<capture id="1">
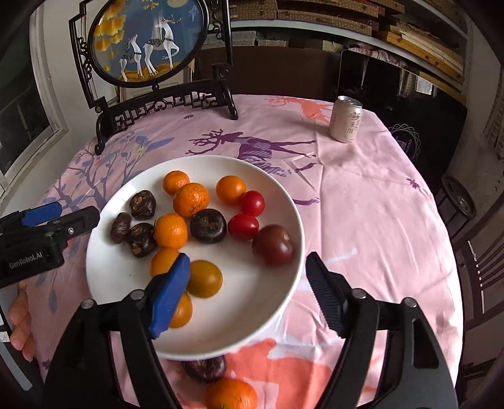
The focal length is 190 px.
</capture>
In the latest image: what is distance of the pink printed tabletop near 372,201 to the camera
The scene depth at the pink printed tabletop near 372,201 is 24.7cm.
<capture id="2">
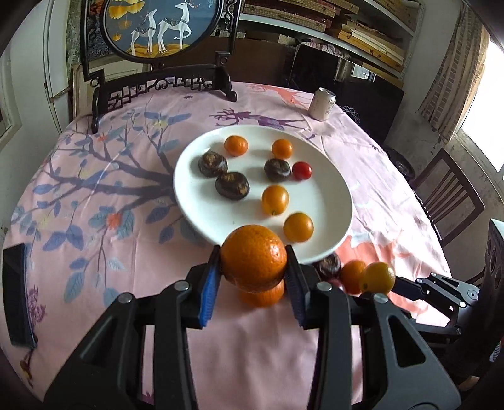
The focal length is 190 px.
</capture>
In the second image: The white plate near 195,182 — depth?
Measured from the camera, the white plate near 195,182 is 25.3cm away.
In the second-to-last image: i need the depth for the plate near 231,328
The distance from the camera to the plate near 231,328 is 14.4cm.
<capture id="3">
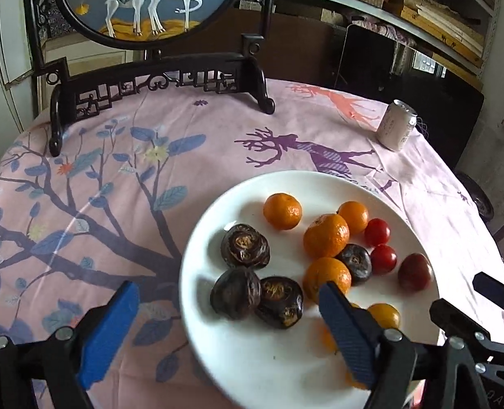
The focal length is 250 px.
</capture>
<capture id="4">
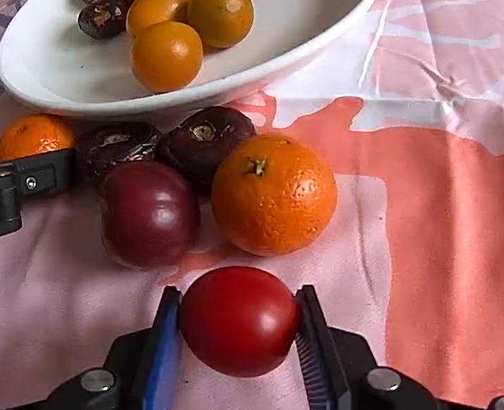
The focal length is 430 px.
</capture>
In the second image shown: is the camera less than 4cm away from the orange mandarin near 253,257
No.
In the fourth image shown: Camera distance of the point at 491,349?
The camera is separated from the point at 491,349 by 12.4cm.
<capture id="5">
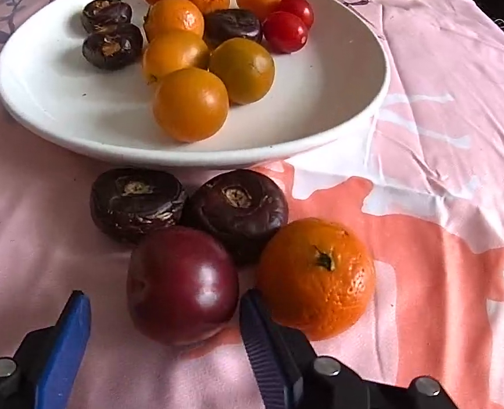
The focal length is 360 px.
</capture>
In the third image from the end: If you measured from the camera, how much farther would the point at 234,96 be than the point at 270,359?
The point at 234,96 is more remote from the camera than the point at 270,359 by 29.3cm.
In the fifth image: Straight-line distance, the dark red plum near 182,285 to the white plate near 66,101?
A string stretched from the dark red plum near 182,285 to the white plate near 66,101 would measure 14.9cm.
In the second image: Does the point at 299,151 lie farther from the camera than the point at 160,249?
Yes.
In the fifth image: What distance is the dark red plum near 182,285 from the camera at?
The depth of the dark red plum near 182,285 is 10.5cm.
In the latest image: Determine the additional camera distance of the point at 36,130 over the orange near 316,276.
The depth offset of the point at 36,130 relative to the orange near 316,276 is 2.5cm.
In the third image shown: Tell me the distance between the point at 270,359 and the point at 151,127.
The actual distance between the point at 270,359 and the point at 151,127 is close to 33.8cm.
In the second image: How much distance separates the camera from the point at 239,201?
The camera is separated from the point at 239,201 by 25.4cm.
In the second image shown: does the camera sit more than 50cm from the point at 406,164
Yes.
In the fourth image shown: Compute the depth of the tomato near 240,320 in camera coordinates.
The distance between the lens and the tomato near 240,320 is 10.5cm.
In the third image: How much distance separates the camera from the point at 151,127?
Measured from the camera, the point at 151,127 is 34.5cm away.
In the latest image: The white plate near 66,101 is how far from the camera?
From the lens, the white plate near 66,101 is about 18.8cm away.
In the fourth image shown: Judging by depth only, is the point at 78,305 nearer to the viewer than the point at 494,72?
Yes.
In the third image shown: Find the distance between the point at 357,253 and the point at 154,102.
Between the point at 357,253 and the point at 154,102, the distance is 40.6cm.
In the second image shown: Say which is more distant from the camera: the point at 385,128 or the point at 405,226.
Of the point at 385,128 and the point at 405,226, the camera is farther from the point at 385,128.
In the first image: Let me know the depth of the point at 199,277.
The point at 199,277 is at a depth of 15.6cm.
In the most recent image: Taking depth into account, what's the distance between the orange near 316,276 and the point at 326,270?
The point at 326,270 lies at a distance from the orange near 316,276 of about 0.4cm.
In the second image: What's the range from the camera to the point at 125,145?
The distance from the camera to the point at 125,145 is 29.8cm.
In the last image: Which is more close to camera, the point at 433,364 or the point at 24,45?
Of the point at 433,364 and the point at 24,45, the shallower in depth is the point at 433,364.
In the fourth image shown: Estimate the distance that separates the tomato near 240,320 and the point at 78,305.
Taking depth into account, the tomato near 240,320 and the point at 78,305 are 9.0cm apart.
